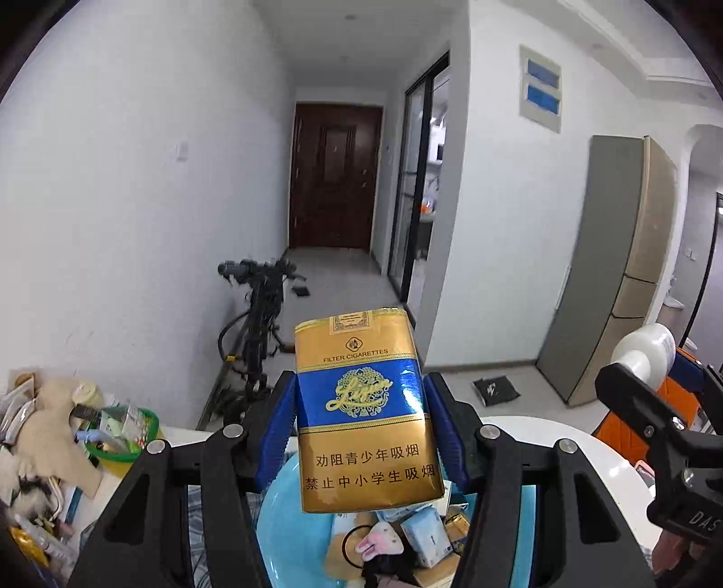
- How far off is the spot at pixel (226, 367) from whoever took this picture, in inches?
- Maybe 61.1 in.
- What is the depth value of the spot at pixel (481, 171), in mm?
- Approximately 1196 mm.
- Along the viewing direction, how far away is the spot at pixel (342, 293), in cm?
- Close to 277.9 cm.
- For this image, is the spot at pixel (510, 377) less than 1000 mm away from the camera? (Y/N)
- N
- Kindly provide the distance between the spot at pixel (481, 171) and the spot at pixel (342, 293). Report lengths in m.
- My estimate is 1.857 m.
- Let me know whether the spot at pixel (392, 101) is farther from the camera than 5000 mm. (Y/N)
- N
